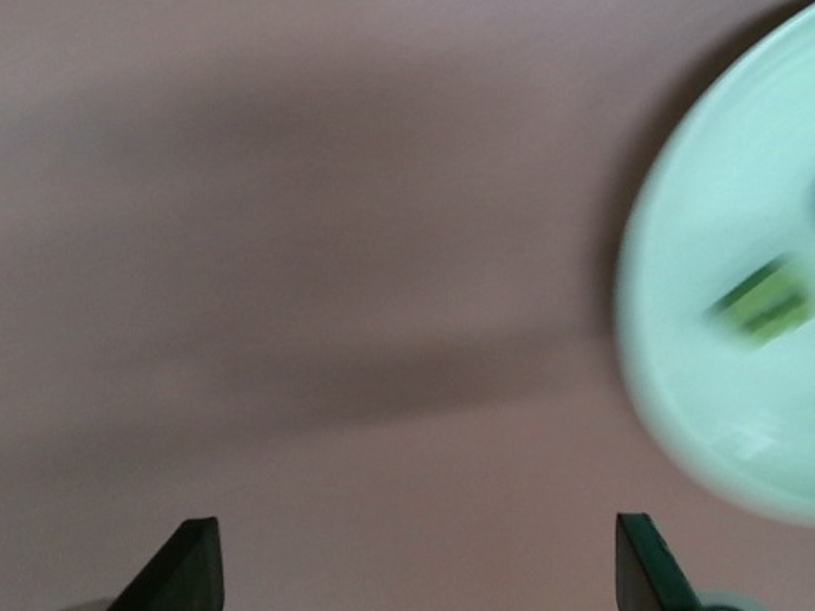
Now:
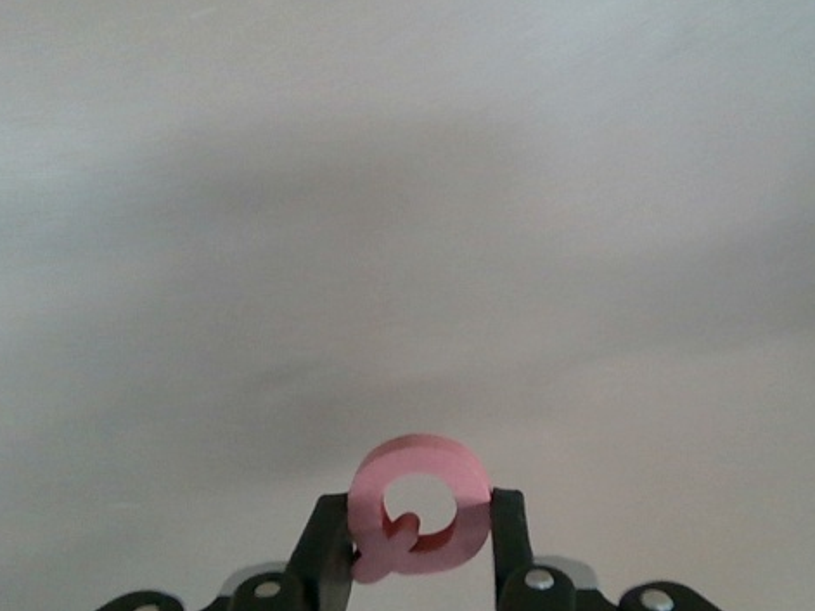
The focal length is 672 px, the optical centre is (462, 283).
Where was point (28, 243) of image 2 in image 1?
out of view
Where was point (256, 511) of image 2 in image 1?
[15, 515]
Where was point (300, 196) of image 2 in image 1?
[23, 218]
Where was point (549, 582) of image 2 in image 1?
on the gripper
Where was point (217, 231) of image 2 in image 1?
out of view
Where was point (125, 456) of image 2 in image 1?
out of view
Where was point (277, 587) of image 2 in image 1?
on the gripper
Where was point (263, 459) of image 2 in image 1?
[16, 467]
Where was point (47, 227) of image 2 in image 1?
out of view
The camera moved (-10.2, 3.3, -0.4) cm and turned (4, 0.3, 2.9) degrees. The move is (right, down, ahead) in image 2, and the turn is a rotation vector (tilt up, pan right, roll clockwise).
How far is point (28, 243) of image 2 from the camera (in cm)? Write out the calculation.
In image 1: out of view, so can't triangulate
Estimated depth ~ 24.9 cm
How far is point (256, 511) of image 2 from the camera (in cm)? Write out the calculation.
In image 1: (15, 515)
Lens distortion: small
With the camera's turn undone = (15, 515) rotated by (-4, -0.3, -2.9) degrees = (11, 593)
Parallax in x = 11 - 256 = -245 px
Pixels from centre = 11 - 462 = -451 px
Depth = (focal length * move right - pixels from centre * move ahead) / parallax = (672 * (-10.2) - (-451) * (-0.4)) / (-245) = (-6854.4 - 180.4) / (-245) = -7034.8 / (-245) = 28.7 cm
